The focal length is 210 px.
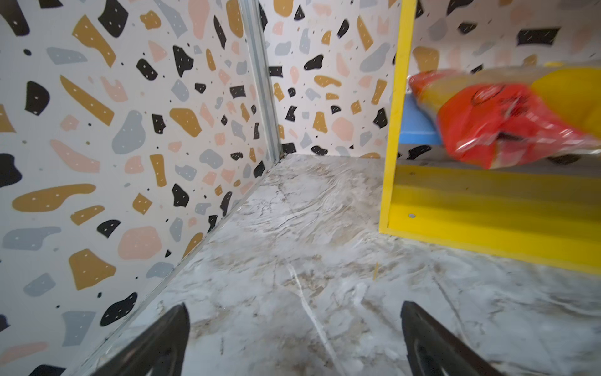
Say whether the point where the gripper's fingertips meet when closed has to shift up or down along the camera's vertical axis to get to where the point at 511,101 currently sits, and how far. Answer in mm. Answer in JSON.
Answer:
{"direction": "up", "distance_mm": 117}

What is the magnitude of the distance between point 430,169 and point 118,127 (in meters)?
0.528

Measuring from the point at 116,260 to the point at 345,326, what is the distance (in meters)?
0.320

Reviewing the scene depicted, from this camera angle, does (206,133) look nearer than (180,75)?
No

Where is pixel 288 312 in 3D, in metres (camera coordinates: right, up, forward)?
(-0.008, -0.120, 0.236)

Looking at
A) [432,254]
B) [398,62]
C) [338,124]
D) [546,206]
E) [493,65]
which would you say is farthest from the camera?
[338,124]

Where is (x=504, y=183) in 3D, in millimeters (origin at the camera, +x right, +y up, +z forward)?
(349, 23, 352)

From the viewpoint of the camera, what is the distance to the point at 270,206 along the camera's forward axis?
1.347 feet

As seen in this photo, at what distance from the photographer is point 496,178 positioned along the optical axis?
0.365 metres

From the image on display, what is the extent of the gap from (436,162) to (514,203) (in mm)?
181

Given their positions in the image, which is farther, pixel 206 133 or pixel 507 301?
pixel 206 133

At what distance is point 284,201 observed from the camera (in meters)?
0.417

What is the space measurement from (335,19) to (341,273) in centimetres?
46.9

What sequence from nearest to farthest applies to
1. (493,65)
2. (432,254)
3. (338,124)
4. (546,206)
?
(432,254), (546,206), (493,65), (338,124)

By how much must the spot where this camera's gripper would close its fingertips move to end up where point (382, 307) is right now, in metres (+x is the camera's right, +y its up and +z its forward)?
(0.094, -0.059, 0.134)

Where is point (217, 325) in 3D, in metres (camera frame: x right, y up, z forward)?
(-0.089, -0.133, 0.237)

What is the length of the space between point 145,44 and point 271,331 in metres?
0.407

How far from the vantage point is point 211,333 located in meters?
0.231

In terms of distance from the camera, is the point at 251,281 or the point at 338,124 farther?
the point at 338,124

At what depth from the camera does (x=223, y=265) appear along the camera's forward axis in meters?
0.308

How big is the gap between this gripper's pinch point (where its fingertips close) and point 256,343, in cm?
15.6

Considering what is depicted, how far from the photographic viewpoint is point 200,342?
0.738ft

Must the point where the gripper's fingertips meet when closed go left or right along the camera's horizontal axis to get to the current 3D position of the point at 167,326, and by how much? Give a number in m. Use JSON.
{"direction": "left", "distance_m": 0.047}

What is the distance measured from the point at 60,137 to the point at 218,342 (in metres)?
0.281

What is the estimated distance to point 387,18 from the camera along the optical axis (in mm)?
413

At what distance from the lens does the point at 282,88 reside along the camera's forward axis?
0.553m

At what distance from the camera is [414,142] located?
235 millimetres
